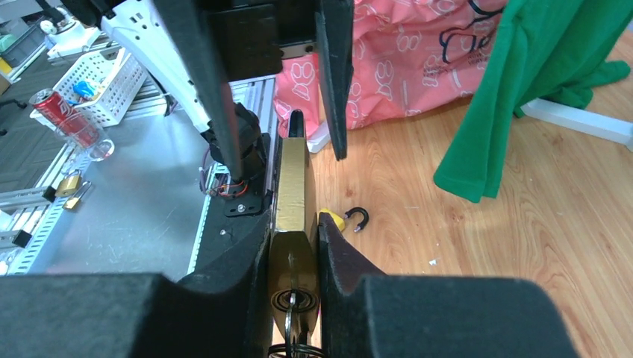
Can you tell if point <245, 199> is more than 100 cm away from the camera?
No.
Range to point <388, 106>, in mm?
Approximately 572 mm.
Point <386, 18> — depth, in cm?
Approximately 43.1 cm.
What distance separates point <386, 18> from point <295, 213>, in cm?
Approximately 41.8 cm.
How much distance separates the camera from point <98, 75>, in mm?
Approximately 1024 mm.
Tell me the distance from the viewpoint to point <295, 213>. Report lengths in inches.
Approximately 3.7 in.
